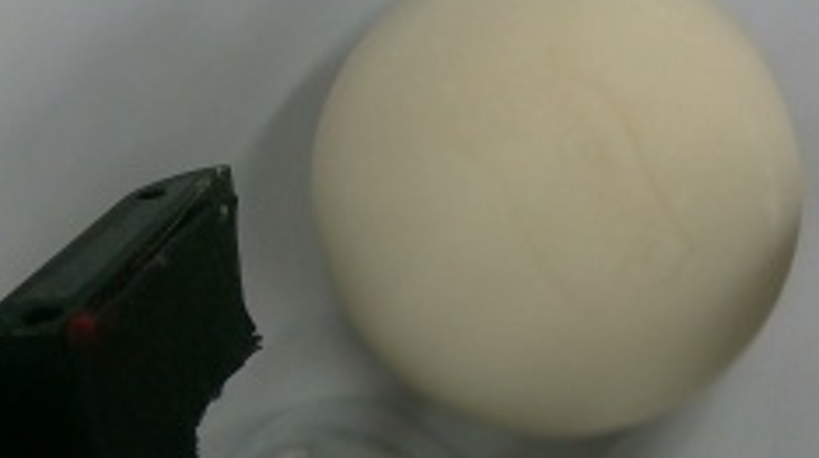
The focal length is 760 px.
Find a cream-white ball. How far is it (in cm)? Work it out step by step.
Pixel: (558, 169)
Endpoints: (329, 267), (784, 116)
Span in pixels = √((784 - 329)² + (267 - 116)²) = 479 px
Real span ≈ 6.2 cm
Depth = focal length × real span / span in pixels = 760 × 6.2 / 479 = 9.8 cm
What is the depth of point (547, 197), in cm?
9.5
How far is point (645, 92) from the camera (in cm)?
9.6
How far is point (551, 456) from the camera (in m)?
0.128
